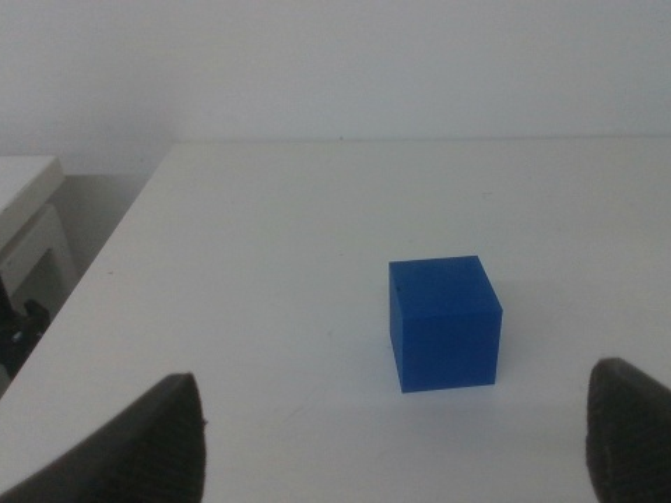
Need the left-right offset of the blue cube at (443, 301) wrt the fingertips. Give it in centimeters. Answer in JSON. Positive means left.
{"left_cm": -2.8}
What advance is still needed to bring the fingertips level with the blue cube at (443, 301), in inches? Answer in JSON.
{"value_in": 7.3}
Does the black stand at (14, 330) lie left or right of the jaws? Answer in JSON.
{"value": "left"}
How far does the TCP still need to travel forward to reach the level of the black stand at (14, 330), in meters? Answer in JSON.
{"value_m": 0.314}
